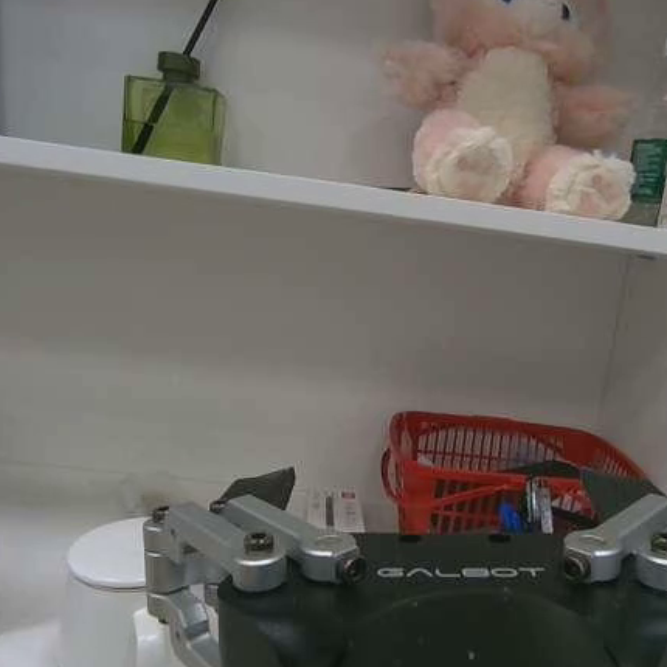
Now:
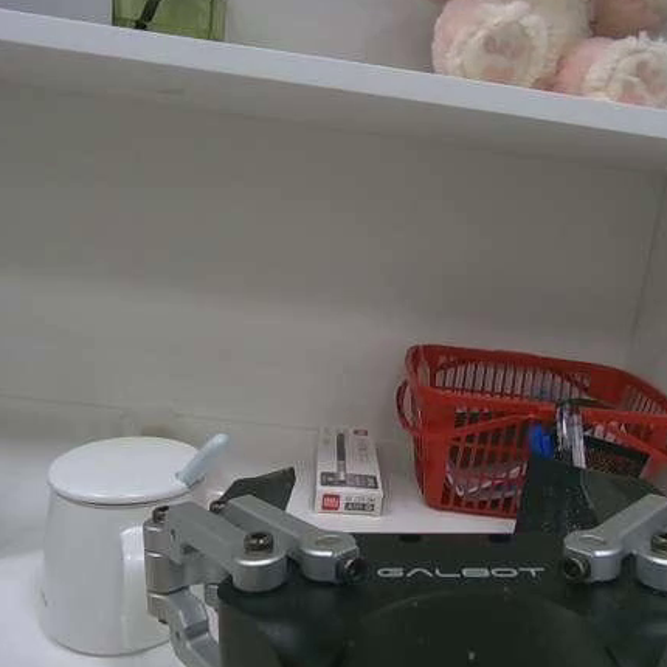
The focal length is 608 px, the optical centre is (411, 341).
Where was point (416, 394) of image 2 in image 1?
[399, 464]
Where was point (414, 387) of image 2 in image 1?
[397, 456]
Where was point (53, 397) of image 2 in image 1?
[55, 462]
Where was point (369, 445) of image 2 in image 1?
[357, 509]
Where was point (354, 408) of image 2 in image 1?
[342, 471]
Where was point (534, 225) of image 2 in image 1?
[509, 300]
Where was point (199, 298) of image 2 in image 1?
[196, 368]
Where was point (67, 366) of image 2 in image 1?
[70, 433]
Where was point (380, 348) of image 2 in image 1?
[367, 414]
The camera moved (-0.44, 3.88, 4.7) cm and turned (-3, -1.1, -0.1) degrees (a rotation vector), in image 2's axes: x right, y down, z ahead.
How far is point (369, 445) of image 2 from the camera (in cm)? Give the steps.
Same point in image 1: (357, 509)
Lens distortion: small
Without the rotation = (357, 509) rotated by (3, 1.1, 0.1) degrees = (369, 475)
Parallax in y = 475 - 445 = 30 px
Pixels from centre = 475 - 341 = 134 px
Depth = (focal length × move down - pixels from centre × move ahead) / parallax = (608 × 3.88 - 134 × 4.7) / 30 = (2359.04 - 629.8) / 30 = 1729.24 / 30 = 57.6 cm
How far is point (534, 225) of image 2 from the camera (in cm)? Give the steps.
Same point in image 1: (509, 300)
Lens distortion: small
Without the rotation = (509, 300) rotated by (3, 1.1, 0.1) degrees = (522, 268)
Parallax in y = 268 - 225 = 43 px
Pixels from centre = 268 - 341 = -73 px
Depth = (focal length × move down - pixels from centre × move ahead) / parallax = (608 × 3.88 - (-73) × 4.7) / 43 = (2359.04 - (-343.1)) / 43 = 2702.14 / 43 = 62.8 cm
